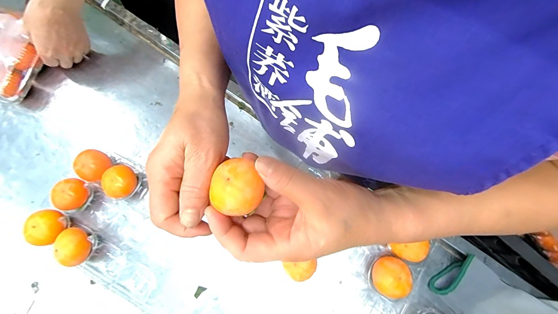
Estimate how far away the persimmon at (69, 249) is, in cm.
37.1
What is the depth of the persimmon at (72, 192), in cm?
39.6
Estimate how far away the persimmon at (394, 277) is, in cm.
34.9
